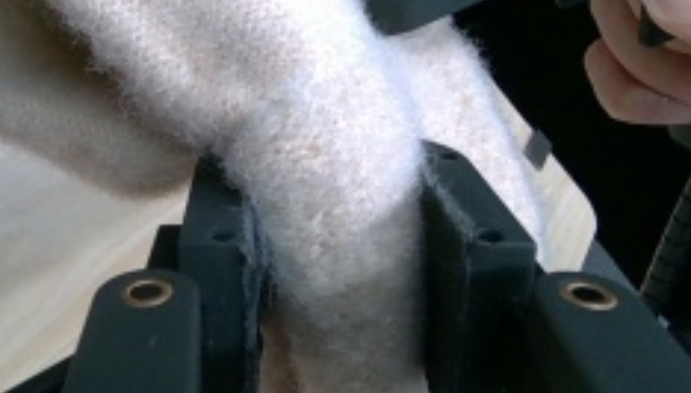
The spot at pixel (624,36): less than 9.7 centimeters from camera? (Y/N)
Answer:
N
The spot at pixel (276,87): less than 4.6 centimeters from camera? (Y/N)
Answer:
N
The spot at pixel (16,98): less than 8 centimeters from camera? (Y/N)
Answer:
N
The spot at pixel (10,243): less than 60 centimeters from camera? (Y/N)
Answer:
Y
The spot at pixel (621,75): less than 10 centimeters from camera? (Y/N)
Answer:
N
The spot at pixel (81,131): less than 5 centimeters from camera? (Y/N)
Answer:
N
